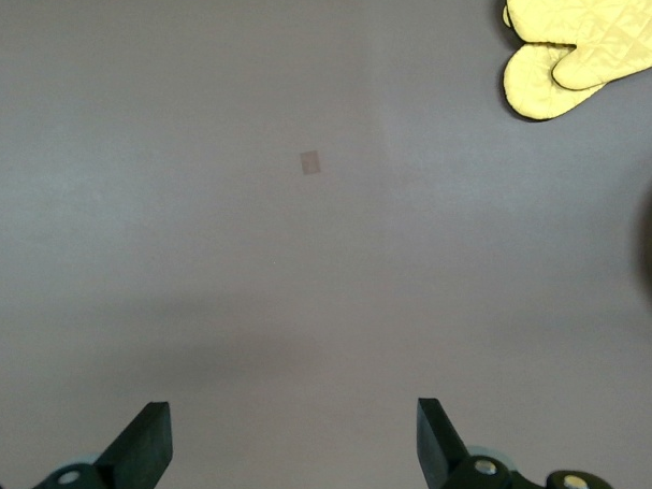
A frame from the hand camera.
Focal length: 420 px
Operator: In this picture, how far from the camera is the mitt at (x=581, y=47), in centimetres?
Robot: 52.2 cm or so.
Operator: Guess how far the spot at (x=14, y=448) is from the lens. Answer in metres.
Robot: It's roughly 0.586 m from the lens.
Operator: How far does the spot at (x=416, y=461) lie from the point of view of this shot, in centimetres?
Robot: I'd estimate 57.6 cm.
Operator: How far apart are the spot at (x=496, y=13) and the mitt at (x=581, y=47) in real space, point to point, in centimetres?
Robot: The distance is about 11.4 cm.
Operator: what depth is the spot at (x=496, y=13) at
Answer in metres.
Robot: Somewhere near 0.547 m.
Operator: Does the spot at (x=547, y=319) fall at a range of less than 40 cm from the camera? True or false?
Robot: False
